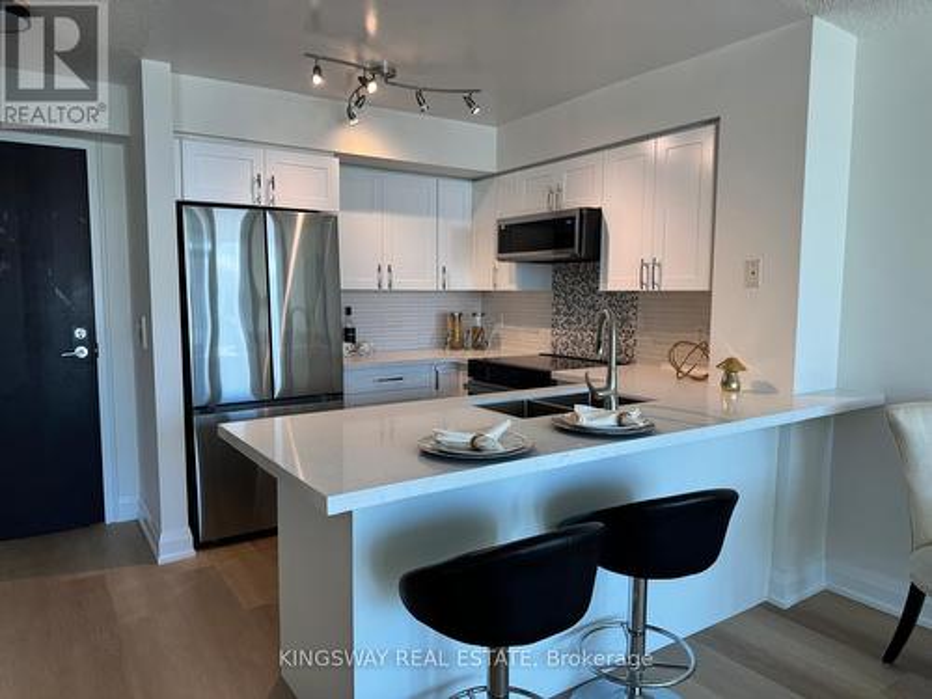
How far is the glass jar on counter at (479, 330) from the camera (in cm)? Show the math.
Edge pixels: (477, 311), (479, 350)
True size ~ 29.7 cm
Size in pixels = sqrt((479 - 477)**2 + (350 - 311)**2) = 39 px
Focal length ~ 640 px
Depth = focal length * true size / size in pixels = 640 * 29.7 / 39 = 487.4 cm
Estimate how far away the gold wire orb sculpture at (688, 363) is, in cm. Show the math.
Edge pixels: (667, 360), (709, 360)
True size ~ 23.2 cm
Size in pixels = 709 - 667 = 42 px
Depth = focal length * true size / size in pixels = 640 * 23.2 / 42 = 353.5 cm
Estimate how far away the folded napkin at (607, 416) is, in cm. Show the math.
Edge pixels: (570, 416), (644, 419)
True size ~ 23.4 cm
Size in pixels = sqrt((644 - 570)**2 + (419 - 416)**2) = 74 px
Depth = focal length * true size / size in pixels = 640 * 23.4 / 74 = 202.4 cm
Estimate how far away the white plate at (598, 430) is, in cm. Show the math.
Edge pixels: (553, 422), (654, 431)
True size ~ 30.8 cm
Size in pixels = sqrt((654 - 553)**2 + (431 - 422)**2) = 101 px
Depth = focal length * true size / size in pixels = 640 * 30.8 / 101 = 195.2 cm
